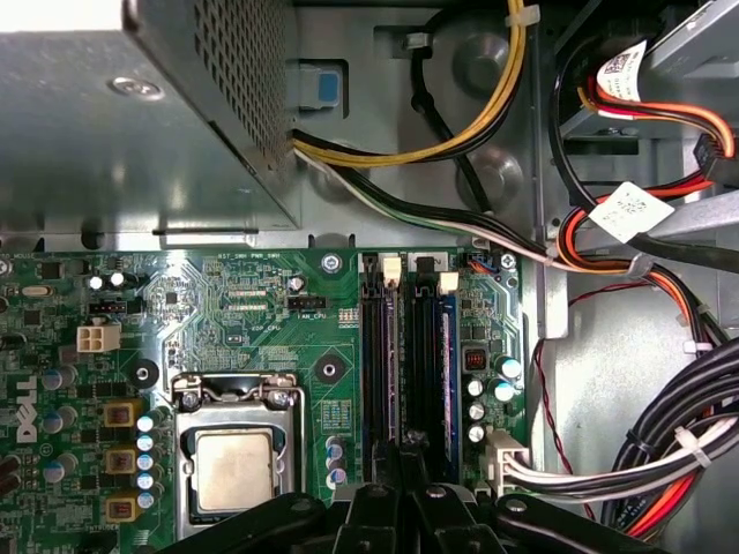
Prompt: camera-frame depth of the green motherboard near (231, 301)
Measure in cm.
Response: approx. 18.5 centimetres

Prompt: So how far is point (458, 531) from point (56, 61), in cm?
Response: approx. 9.8 centimetres

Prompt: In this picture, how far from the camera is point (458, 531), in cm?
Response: approx. 8.8 centimetres

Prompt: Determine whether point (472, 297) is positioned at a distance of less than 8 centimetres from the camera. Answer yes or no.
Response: no

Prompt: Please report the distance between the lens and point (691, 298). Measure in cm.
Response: approx. 15.8 centimetres

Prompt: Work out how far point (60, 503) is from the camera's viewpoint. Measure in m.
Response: approx. 0.181 metres

